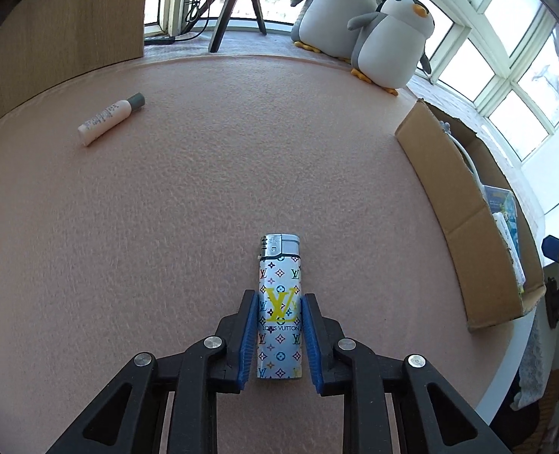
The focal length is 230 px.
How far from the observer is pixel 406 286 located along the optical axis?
0.509ft

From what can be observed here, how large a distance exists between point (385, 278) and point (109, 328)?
0.182 metres

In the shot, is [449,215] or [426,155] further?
[426,155]

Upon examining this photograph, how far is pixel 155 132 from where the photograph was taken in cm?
16.8

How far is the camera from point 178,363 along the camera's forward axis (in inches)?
2.71

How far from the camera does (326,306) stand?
13.4 cm

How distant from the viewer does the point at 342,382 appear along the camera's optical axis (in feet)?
0.206

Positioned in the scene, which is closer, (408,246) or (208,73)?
(408,246)

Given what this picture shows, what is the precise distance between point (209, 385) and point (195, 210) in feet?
0.353

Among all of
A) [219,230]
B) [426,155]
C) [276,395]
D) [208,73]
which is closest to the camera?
[276,395]

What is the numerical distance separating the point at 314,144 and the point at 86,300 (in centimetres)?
21.5

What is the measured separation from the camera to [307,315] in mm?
101

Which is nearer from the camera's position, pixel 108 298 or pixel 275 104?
pixel 108 298

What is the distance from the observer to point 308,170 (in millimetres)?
185

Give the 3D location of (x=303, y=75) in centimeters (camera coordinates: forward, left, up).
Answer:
(28.4, -3.4, 21.8)

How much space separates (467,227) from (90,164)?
0.330 meters

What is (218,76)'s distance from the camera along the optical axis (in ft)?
0.770

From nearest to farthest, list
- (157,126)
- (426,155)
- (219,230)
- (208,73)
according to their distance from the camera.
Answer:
(219,230) → (157,126) → (426,155) → (208,73)

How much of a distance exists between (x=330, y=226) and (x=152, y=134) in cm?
16.4

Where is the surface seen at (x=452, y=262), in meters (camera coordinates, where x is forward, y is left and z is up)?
(0.183, -0.171, -0.033)

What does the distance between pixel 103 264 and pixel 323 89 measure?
12.38 inches

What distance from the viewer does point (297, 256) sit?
0.130 meters

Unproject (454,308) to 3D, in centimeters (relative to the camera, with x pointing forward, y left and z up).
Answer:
(15.8, -15.9, -7.1)
